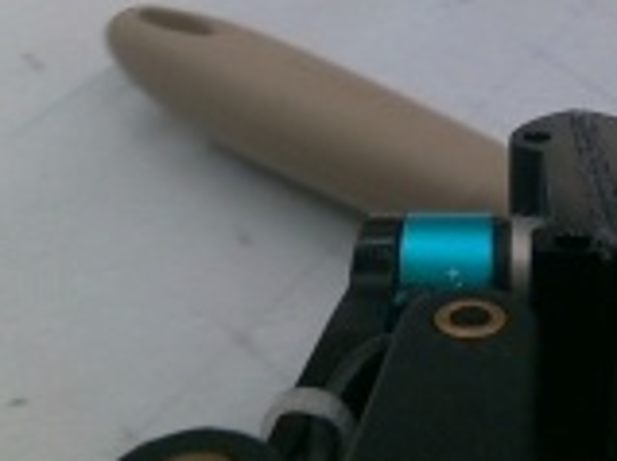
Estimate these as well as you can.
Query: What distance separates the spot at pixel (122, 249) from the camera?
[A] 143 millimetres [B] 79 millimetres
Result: A
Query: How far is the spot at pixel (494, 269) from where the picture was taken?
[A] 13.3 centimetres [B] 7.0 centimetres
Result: B
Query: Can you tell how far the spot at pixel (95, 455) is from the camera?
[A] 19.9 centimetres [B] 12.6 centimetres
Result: B
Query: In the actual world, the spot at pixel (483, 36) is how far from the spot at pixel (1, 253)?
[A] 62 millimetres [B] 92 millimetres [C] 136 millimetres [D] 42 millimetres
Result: B
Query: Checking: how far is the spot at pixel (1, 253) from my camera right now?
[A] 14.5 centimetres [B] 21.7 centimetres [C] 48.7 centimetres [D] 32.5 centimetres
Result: A
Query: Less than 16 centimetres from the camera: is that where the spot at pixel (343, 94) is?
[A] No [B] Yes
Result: B
